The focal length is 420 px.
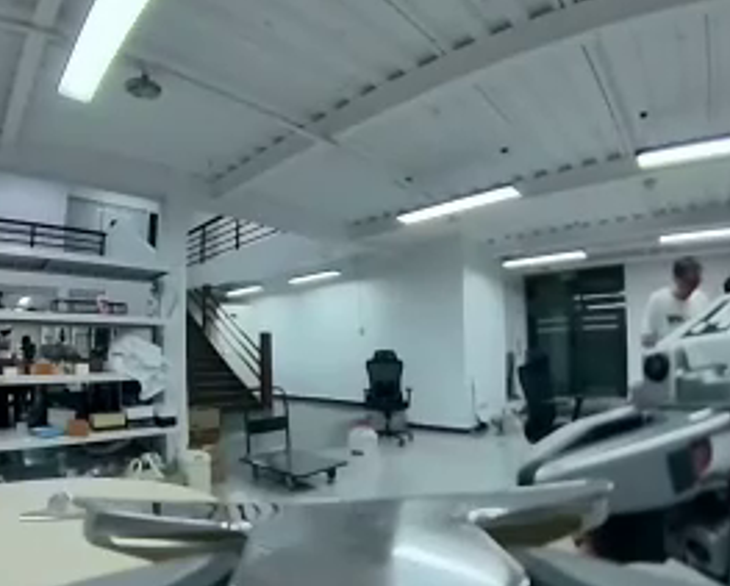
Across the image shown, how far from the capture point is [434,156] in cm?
373.1

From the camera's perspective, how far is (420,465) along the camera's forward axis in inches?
161.97

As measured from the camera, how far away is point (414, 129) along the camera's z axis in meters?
3.253

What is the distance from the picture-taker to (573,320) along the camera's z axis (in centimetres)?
617.0

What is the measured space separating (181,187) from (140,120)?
96.0cm

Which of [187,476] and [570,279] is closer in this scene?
[187,476]

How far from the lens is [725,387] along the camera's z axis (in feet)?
0.561

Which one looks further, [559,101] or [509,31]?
[559,101]

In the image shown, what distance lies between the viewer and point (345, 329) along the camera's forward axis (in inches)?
256.00

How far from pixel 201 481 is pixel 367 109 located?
2896 mm

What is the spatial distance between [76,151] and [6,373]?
6.364 ft

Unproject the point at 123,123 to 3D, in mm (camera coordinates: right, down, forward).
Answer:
(-1808, -1326, 2858)

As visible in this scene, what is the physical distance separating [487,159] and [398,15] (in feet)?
6.533

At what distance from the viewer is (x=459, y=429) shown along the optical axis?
18.128ft

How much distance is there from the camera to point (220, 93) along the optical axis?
260.2cm

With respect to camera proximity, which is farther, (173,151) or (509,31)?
(173,151)

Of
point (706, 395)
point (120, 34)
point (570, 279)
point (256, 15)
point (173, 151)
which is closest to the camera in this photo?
point (706, 395)

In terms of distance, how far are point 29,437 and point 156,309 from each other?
1.441 meters

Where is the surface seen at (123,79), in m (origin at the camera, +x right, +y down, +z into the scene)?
(-1.513, -1.399, 2.347)

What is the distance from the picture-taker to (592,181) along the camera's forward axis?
12.048ft

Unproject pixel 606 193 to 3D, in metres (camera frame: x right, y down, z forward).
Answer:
(2.657, -1.157, 4.287)

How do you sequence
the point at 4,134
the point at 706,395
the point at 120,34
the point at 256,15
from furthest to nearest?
the point at 4,134
the point at 256,15
the point at 120,34
the point at 706,395

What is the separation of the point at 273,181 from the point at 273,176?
11.6 centimetres
